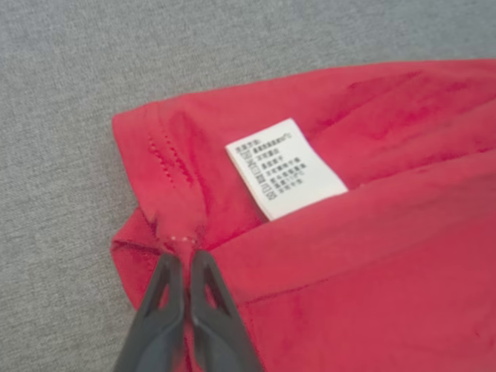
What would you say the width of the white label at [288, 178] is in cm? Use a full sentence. The white label at [288, 178] has a width of 2.6 cm.
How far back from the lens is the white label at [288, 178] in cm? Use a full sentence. The estimated depth of the white label at [288, 178] from the camera is 12.0 cm.
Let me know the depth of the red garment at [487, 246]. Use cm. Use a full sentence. The red garment at [487, 246] is at a depth of 14.6 cm.
